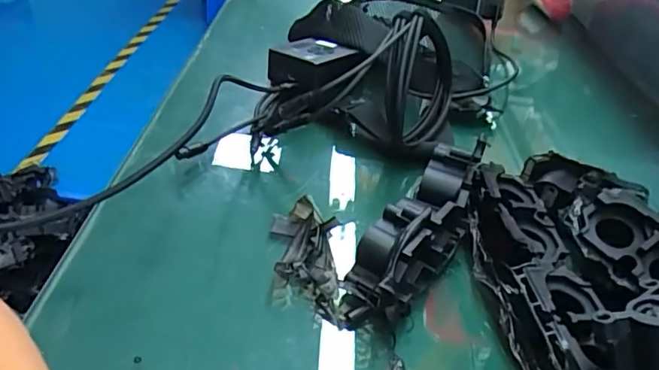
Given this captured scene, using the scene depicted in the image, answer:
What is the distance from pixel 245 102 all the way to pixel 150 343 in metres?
0.310

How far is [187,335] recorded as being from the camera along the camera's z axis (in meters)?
0.352

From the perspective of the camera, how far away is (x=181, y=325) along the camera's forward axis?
0.357 m

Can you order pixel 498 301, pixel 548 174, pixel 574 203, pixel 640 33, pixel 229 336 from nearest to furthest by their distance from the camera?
pixel 229 336 → pixel 498 301 → pixel 574 203 → pixel 548 174 → pixel 640 33

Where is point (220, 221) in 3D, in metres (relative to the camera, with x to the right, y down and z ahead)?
(-0.089, 0.030, 0.440)

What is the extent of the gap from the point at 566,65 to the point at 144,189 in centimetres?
87.7

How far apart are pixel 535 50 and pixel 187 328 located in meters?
0.938

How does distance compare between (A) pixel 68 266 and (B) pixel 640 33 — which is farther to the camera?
(B) pixel 640 33

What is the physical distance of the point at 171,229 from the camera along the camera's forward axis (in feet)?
1.385

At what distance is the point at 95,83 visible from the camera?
1977 mm

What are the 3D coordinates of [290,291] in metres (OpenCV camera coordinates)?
(-0.028, 0.077, 0.395)

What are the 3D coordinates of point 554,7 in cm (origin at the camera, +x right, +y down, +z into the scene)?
(38.9, -30.8, 94.2)

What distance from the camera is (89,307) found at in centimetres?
35.8

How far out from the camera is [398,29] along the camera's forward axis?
495 mm

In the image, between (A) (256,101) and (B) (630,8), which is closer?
(A) (256,101)

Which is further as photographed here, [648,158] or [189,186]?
[648,158]

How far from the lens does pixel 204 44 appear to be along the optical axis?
0.711 m

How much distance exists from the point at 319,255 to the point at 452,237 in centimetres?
10.9

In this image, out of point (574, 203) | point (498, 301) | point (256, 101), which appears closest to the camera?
point (498, 301)

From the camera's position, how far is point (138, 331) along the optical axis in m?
0.351

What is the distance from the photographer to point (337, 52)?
0.587 meters

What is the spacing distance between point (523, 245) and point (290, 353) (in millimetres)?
177

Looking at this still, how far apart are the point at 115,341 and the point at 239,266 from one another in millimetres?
97
